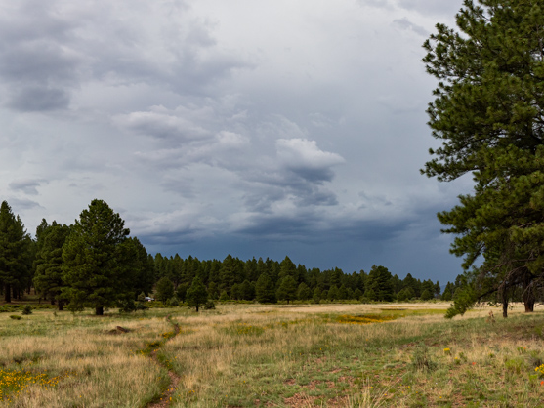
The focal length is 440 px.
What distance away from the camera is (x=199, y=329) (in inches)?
1002

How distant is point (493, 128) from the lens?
56.1 ft

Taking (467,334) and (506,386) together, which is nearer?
(506,386)

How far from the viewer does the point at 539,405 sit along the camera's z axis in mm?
8116

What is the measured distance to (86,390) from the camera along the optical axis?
35.0 ft

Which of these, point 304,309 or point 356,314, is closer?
point 356,314

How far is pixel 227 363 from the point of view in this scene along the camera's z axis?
14.0 meters

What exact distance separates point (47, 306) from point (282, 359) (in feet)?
183

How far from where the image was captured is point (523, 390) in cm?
885

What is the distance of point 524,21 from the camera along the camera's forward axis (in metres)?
16.4

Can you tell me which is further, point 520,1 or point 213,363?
point 520,1

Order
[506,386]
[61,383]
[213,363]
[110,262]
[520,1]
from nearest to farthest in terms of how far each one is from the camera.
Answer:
1. [506,386]
2. [61,383]
3. [213,363]
4. [520,1]
5. [110,262]

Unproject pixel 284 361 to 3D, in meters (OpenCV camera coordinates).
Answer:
(0.32, 4.84, 13.72)

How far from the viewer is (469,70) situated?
18.9 meters

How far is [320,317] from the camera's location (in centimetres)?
3574

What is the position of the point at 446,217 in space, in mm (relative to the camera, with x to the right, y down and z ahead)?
(6403, 495, 17483)

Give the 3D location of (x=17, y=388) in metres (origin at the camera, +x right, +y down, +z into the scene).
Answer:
(-7.05, 5.12, 11.41)

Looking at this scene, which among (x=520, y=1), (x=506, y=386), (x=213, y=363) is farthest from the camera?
(x=520, y=1)

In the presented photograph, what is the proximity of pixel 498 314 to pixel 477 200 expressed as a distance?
735 inches

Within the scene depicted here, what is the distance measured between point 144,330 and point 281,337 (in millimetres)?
9752

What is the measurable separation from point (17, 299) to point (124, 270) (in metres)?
45.4

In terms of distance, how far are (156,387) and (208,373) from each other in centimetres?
179

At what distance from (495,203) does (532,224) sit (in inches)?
83.5
